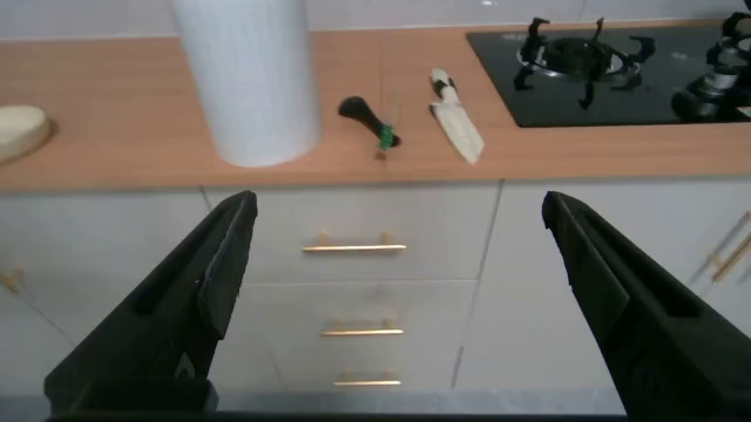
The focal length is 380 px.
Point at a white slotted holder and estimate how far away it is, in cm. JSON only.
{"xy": [247, 76], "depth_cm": 42.0}
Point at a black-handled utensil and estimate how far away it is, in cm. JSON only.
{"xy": [366, 117], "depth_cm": 54.3}
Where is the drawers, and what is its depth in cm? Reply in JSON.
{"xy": [352, 287], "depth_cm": 65.4}
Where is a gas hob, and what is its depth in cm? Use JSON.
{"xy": [588, 66], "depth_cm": 66.1}
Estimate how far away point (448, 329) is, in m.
0.739
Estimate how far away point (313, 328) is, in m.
0.744
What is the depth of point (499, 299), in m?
0.671
